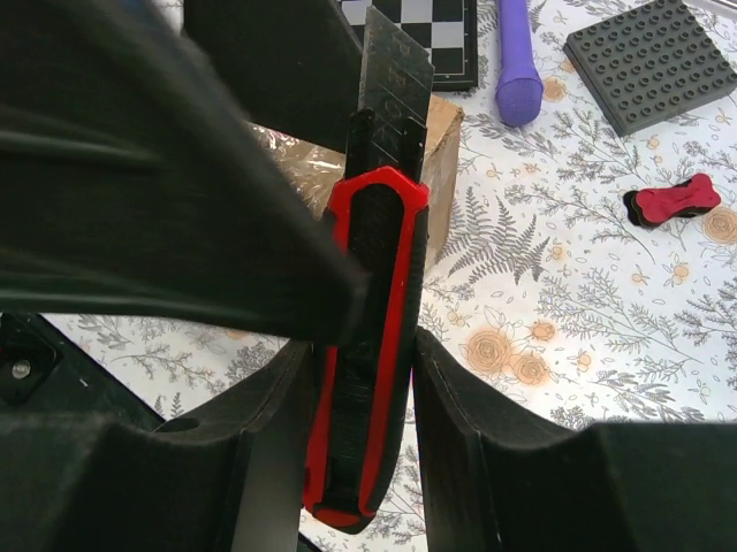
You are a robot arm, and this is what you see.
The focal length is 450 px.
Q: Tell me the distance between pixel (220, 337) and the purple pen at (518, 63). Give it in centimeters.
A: 41.6 centimetres.
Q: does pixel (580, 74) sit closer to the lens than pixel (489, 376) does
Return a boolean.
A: False
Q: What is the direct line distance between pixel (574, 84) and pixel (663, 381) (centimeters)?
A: 32.5 centimetres.
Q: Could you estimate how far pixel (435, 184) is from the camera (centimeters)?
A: 28.0 centimetres.
